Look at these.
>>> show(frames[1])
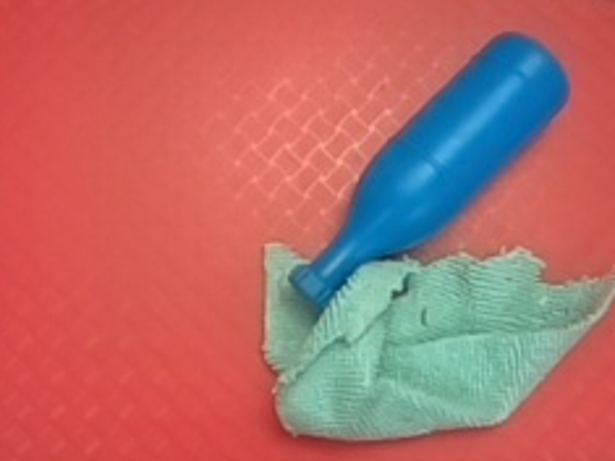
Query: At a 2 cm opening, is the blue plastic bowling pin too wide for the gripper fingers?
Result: Yes
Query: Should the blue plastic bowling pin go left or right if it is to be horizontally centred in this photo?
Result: left
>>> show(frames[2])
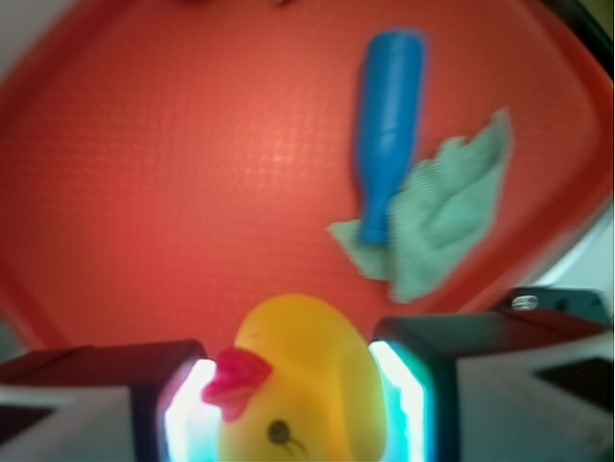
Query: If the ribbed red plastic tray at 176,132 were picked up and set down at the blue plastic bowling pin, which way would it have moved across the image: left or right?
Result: right
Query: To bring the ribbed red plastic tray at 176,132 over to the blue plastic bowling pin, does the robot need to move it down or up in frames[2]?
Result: up
